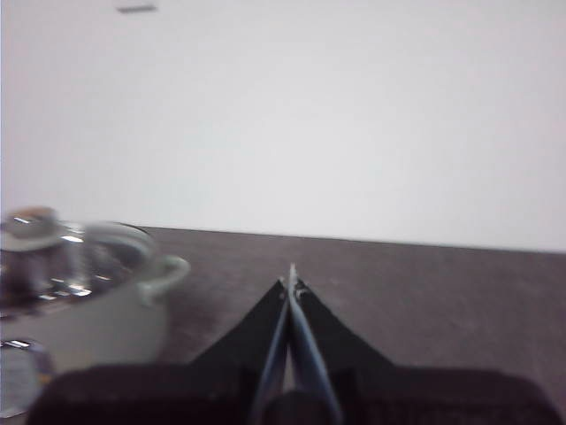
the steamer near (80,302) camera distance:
36 centimeters
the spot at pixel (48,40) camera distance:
83 centimeters
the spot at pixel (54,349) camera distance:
35 centimeters
